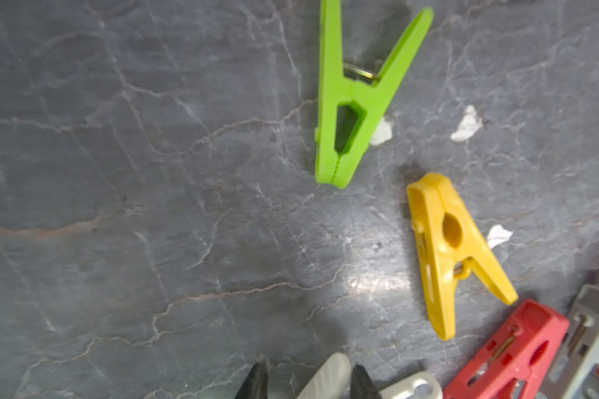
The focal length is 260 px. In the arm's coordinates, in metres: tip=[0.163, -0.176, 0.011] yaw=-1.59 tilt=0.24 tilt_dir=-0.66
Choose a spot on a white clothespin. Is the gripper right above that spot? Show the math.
White clothespin: pixel (314, 397)
Spot straight below the gripper: (304, 362)
Gap right in the picture ≈ 0.003 m
Gap up in the picture ≈ -0.010 m
Picture right, in the arm's axes = (cos(yaw), sin(yaw)) = (cos(-1.59), sin(-1.59)) = (-0.019, -1.000)
Picture up, in the arm's axes = (-sin(yaw), cos(yaw)) = (1.000, -0.019)
Move = gap right × picture right + gap up × picture up = 0.003 × (-0.019, -1.000) + (-0.010) × (1.000, -0.019) = (-0.010, -0.003) m
New position = tip + move = (0.163, -0.176) + (-0.010, -0.003) = (0.153, -0.179) m
Length of the move = √((-0.010)² + (-0.003)²) = 0.010 m
Lined up (within 0.02 m)? 0.010 < 0.02, so yes
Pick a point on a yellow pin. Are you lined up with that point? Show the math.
Yellow pin: pixel (447, 255)
Spot straight below the gripper: (304, 362)
Gap right in the picture ≈ 0.045 m
Gap up in the picture ≈ 0.044 m
Picture right, in the arm's axes = (cos(yaw), sin(yaw)) = (cos(-1.59), sin(-1.59)) = (-0.019, -1.000)
Picture up, in the arm's axes = (-sin(yaw), cos(yaw)) = (1.000, -0.019)
Move = gap right × picture right + gap up × picture up = 0.045 × (-0.019, -1.000) + 0.044 × (1.000, -0.019) = (0.043, -0.046) m
New position = tip + move = (0.163, -0.176) + (0.043, -0.046) = (0.206, -0.222) m
Length of the move = √(0.043² + (-0.046)²) = 0.063 m
Lined up (within 0.02 m)? 0.063 ≥ 0.02, so no
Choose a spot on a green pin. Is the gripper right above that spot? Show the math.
Green pin: pixel (350, 103)
Spot straight below the gripper: (304, 362)
Gap right in the picture ≈ 0.012 m
Gap up in the picture ≈ 0.086 m
Picture right, in the arm's axes = (cos(yaw), sin(yaw)) = (cos(-1.59), sin(-1.59)) = (-0.019, -1.000)
Picture up, in the arm's axes = (-sin(yaw), cos(yaw)) = (1.000, -0.019)
Move = gap right × picture right + gap up × picture up = 0.012 × (-0.019, -1.000) + 0.086 × (1.000, -0.019) = (0.086, -0.014) m
New position = tip + move = (0.163, -0.176) + (0.086, -0.014) = (0.249, -0.190) m
Length of the move = √(0.086² + (-0.014)²) = 0.087 m
Lined up (within 0.02 m)? 0.087 ≥ 0.02, so no
